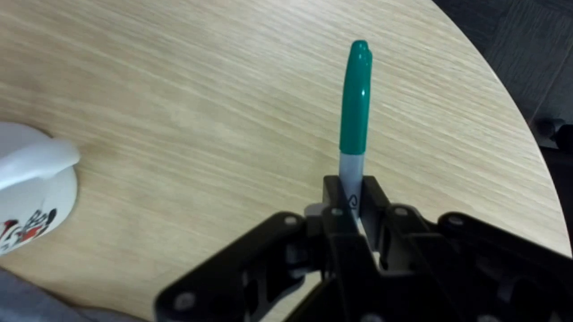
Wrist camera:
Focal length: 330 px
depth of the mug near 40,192 The mug near 40,192 sits about 230 mm away.
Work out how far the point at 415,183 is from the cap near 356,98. It's about 159 mm.
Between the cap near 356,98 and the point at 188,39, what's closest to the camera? The cap near 356,98 is closer.
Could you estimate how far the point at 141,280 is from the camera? It's roughly 293 mm from the lens.
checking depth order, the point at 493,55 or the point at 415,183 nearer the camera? the point at 415,183
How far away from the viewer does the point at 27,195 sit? 218 mm or so.
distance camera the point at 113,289 Somewhere near 295 mm.
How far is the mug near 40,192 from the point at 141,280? They're about 114 mm apart.
